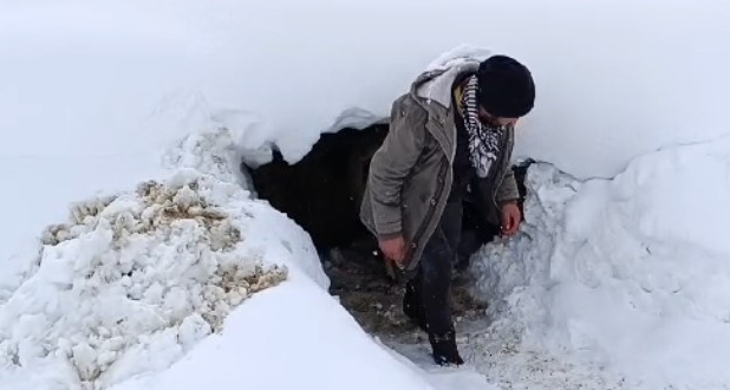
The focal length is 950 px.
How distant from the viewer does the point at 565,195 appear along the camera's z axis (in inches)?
194

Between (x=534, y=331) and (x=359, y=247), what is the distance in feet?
5.31

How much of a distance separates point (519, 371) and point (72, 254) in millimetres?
2159

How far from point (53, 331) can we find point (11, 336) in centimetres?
17

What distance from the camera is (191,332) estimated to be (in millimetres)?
3741

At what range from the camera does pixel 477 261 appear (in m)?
5.48

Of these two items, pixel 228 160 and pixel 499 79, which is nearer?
pixel 499 79

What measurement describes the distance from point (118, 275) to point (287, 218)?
95cm

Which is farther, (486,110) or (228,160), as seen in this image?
(228,160)

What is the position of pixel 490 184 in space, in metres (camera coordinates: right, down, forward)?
(0.60, -0.05, 4.47)

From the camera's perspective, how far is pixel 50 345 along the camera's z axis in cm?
392

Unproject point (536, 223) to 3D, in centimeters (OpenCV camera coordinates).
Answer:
(93, 15, 507)

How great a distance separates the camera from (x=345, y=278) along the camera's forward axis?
586 centimetres

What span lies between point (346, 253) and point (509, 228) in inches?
68.9

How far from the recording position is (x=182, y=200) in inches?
176

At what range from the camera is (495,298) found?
5.29m

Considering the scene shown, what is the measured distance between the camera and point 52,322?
401cm

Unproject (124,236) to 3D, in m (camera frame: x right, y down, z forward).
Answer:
(-1.05, 0.19, 4.29)

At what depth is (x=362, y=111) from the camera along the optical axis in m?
5.04

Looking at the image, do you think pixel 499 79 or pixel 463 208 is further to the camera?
pixel 463 208

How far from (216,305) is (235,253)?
349mm
